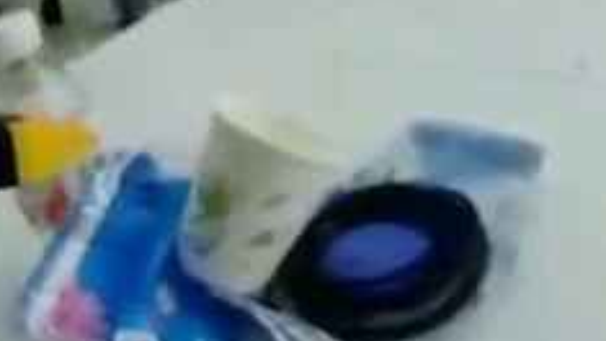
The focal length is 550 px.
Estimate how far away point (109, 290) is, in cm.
23.7
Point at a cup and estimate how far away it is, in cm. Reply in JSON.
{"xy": [259, 195], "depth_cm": 24.2}
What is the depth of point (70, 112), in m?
0.264
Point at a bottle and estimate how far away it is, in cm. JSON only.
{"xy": [14, 50], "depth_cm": 24.2}
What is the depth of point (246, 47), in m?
0.661
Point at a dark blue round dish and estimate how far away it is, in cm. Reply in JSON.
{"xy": [388, 259], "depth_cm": 28.6}
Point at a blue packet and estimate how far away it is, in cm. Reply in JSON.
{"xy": [122, 293], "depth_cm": 23.7}
